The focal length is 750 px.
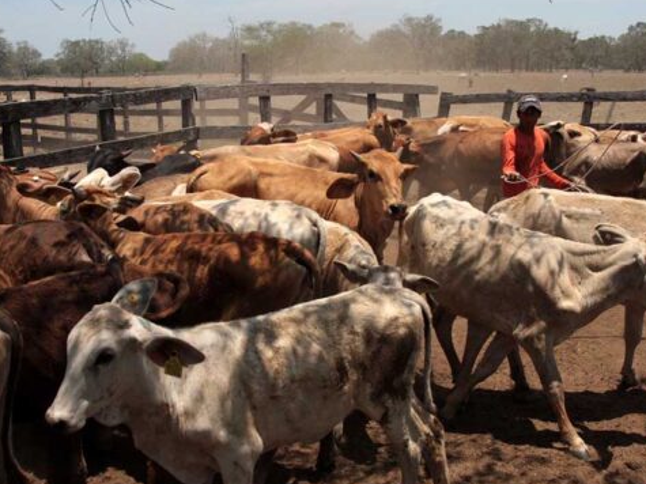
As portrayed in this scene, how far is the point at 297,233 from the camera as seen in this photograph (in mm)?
6277

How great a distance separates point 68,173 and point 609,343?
249 inches

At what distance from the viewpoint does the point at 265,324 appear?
417 cm

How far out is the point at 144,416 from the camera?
3774 millimetres

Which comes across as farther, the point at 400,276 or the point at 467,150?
the point at 467,150

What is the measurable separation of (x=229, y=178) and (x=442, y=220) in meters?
2.87

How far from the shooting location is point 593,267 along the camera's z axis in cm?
575

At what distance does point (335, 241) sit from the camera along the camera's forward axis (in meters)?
6.23

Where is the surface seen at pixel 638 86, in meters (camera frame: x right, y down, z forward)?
(18.76, -9.26, 44.27)

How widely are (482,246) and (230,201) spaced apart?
2358mm

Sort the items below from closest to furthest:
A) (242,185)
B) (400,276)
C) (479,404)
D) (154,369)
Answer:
1. (154,369)
2. (400,276)
3. (479,404)
4. (242,185)

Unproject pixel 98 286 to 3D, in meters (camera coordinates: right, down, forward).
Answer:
(-1.42, 0.28, 4.81)

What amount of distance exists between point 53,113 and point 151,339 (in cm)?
683

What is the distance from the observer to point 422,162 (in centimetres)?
1288

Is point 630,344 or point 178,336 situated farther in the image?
point 630,344

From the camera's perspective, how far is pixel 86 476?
5.08m

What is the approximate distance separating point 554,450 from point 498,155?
24.1ft

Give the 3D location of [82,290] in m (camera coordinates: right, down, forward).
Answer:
(-1.50, 0.30, 4.76)

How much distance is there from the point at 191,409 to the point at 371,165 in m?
4.53

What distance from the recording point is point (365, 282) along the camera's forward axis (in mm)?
5046

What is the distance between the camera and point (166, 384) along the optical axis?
381 cm

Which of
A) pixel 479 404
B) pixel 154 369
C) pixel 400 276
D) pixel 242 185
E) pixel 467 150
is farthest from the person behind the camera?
pixel 467 150
